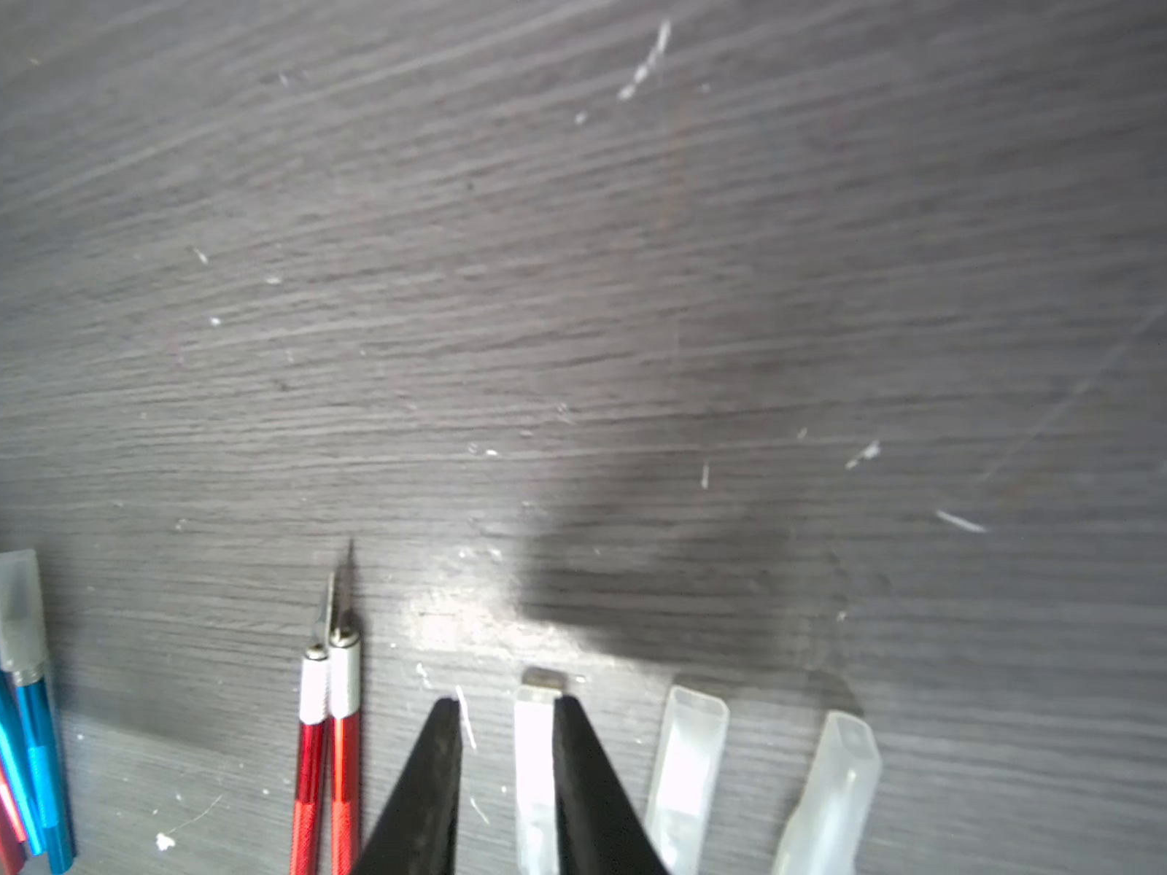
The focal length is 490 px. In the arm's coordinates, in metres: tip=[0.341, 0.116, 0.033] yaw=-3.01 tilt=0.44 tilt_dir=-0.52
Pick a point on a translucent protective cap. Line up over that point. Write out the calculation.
Translucent protective cap: pixel (17, 596)
Going straight down, the gripper lands at: (551, 656)
Offset right in the picture ≈ -0.189 m
Offset up in the picture ≈ -0.016 m, after correcting for the viewing angle (in raw pixels, the point is above the landing spot)
Picture right, in the arm's axes = (cos(yaw), sin(yaw)) = (cos(-3.01), sin(-3.01)) = (-0.991, -0.131)
Picture up, in the arm's axes = (-sin(yaw), cos(yaw)) = (0.131, -0.991)
Move = offset right × picture right + offset up × picture up = -0.189 × (-0.991, -0.131) + (-0.016) × (0.131, -0.991) = (0.185, 0.041) m
Goal = tip + move = (0.341, 0.116) + (0.185, 0.041) = (0.526, 0.157) m
Length of the move = √(0.185² + 0.041²) = 0.189 m
Already lined up (within 0.02 m)? 0.189 ≥ 0.02, so no
